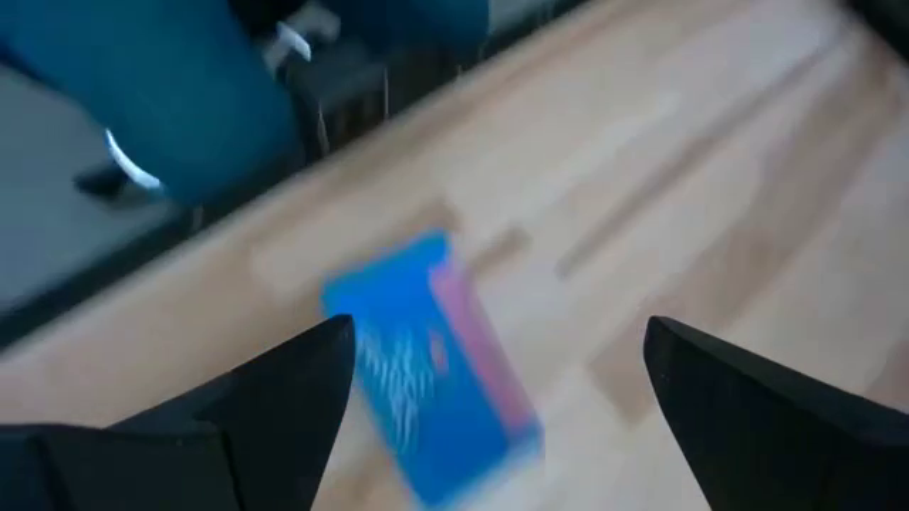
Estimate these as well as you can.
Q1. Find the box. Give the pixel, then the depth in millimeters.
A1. x=433, y=371, 131 mm

